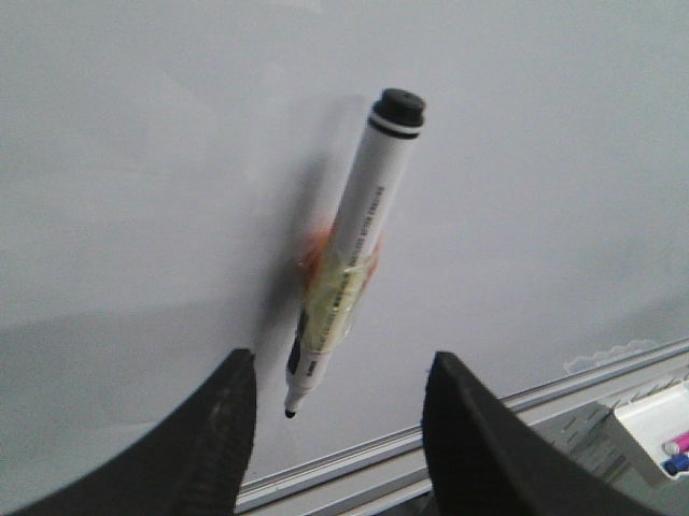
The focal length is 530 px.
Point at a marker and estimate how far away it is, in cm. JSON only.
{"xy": [395, 117], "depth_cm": 14.6}
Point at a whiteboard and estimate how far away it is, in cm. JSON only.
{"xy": [180, 134], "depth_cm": 13.9}
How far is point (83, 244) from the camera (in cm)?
14.5
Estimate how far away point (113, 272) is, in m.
0.155
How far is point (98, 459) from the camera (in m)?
0.207
